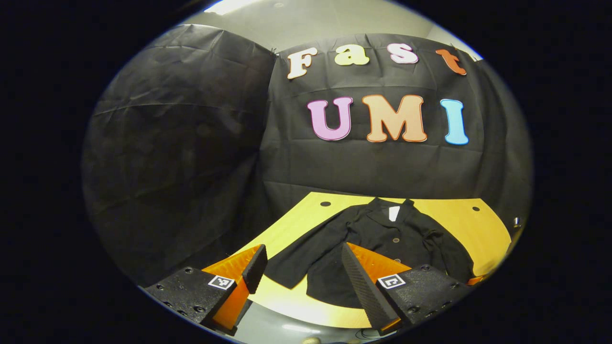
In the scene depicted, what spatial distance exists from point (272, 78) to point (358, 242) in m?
1.30

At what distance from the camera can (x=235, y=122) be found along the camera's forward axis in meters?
0.76

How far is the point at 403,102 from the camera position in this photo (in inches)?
23.09

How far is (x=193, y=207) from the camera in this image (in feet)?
1.75

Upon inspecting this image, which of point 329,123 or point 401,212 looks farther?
point 329,123

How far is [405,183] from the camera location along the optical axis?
699 mm

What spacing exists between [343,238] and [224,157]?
0.71 m

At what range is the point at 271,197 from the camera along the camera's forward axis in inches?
42.33

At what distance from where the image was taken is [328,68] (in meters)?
0.75

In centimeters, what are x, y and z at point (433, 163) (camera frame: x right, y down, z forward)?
(67.8, -6.5, 59.3)

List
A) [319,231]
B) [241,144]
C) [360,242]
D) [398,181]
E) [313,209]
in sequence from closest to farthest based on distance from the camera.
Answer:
1. [360,242]
2. [319,231]
3. [313,209]
4. [398,181]
5. [241,144]

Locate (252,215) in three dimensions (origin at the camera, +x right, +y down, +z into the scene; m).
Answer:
(-0.359, 0.317, 0.929)

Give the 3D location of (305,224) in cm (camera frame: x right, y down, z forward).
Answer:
(-0.3, 20.5, 51.3)

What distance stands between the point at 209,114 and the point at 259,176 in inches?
22.72

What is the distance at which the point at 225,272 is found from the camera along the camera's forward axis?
0.07m

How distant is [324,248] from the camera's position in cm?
37.7

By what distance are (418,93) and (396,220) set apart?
2.426 ft

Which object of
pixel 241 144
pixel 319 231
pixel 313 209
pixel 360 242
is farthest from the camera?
pixel 241 144

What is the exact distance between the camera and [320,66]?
2.542ft

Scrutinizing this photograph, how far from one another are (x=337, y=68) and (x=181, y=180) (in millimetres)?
1104

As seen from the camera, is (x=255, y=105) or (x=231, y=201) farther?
(x=255, y=105)

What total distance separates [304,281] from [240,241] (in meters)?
0.69
